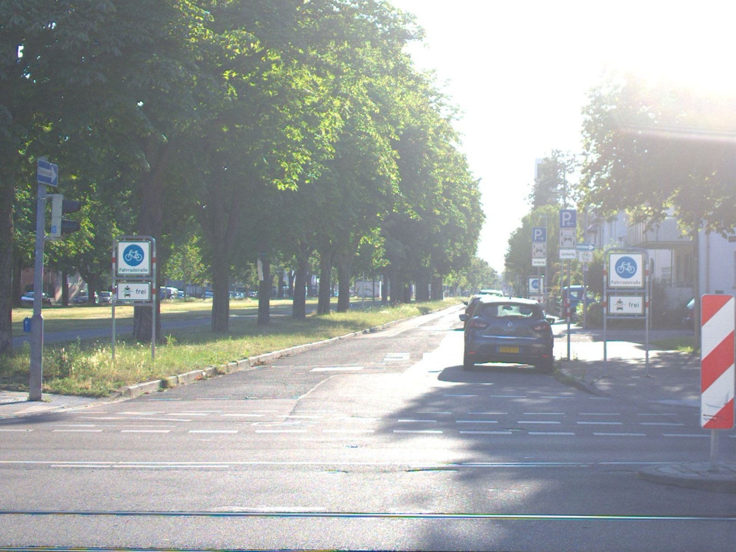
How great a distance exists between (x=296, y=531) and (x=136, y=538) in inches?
37.4

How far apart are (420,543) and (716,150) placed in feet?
85.6

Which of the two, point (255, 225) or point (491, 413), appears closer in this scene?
point (491, 413)

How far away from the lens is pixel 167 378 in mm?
25667

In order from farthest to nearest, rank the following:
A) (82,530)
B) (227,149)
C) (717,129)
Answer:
1. (227,149)
2. (717,129)
3. (82,530)

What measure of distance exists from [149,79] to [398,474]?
44.4 ft

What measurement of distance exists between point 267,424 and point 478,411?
3.37 metres

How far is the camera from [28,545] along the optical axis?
876 centimetres

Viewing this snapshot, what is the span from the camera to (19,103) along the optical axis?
27458 millimetres

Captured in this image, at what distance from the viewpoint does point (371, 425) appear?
17675mm

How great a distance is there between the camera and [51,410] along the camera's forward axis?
19852mm

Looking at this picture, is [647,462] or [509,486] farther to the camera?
[647,462]

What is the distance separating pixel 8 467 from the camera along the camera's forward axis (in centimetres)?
1313

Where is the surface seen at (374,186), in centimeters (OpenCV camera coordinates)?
(24, -337, 5976)

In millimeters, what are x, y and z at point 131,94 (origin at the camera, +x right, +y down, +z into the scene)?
(-3785, -2884, 25295)

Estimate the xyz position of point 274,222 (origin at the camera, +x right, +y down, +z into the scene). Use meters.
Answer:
(-3.26, -1.85, 55.22)

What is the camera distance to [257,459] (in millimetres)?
13887

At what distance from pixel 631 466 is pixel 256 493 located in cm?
365

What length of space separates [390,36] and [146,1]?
974cm

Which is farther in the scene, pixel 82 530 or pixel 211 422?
pixel 211 422

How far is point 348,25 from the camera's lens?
3548 cm

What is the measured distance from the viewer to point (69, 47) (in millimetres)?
25955

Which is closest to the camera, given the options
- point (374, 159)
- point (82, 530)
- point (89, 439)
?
point (82, 530)
